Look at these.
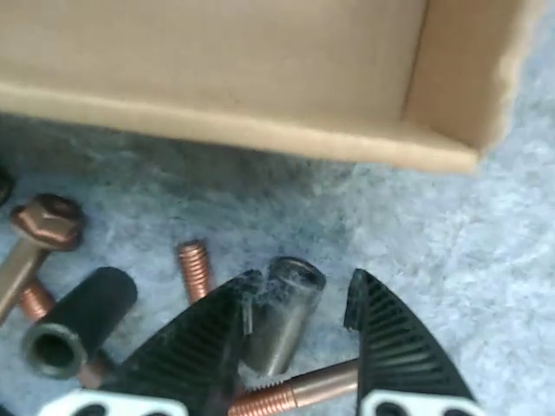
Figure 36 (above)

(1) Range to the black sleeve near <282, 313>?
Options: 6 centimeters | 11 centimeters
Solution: 11 centimeters
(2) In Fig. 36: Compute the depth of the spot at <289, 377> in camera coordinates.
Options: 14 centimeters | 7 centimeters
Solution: 14 centimeters
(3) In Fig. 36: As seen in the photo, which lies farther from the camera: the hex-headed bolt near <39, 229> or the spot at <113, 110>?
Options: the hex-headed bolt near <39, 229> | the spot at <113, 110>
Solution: the hex-headed bolt near <39, 229>
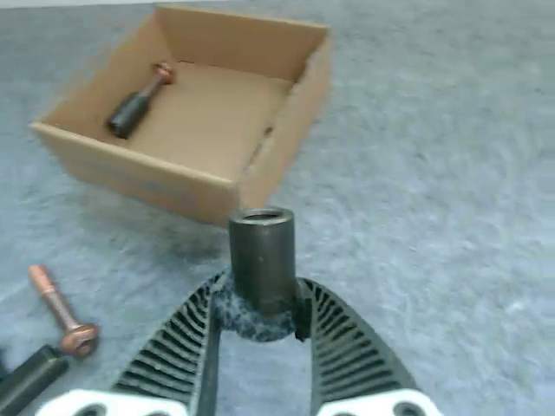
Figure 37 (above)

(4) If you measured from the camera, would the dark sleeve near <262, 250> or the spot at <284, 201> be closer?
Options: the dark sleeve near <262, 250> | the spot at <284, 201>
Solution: the dark sleeve near <262, 250>
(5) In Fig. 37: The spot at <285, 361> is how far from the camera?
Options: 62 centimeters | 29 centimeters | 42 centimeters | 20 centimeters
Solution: 20 centimeters
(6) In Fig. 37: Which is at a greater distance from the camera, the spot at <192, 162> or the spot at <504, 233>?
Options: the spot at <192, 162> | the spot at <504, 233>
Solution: the spot at <192, 162>
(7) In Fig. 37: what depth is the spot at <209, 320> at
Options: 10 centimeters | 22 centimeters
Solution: 10 centimeters
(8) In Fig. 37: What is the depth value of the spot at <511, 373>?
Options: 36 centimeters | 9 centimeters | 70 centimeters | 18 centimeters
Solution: 18 centimeters
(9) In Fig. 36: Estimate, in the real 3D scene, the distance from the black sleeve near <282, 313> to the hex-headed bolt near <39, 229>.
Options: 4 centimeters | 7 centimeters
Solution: 7 centimeters
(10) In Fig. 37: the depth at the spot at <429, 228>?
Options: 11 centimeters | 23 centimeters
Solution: 23 centimeters
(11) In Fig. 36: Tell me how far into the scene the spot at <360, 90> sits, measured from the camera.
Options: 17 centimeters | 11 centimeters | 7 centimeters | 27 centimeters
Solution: 11 centimeters
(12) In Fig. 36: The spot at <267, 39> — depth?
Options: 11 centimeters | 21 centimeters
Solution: 11 centimeters
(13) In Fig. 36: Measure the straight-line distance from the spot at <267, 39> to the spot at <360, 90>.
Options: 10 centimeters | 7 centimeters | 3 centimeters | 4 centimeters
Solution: 3 centimeters
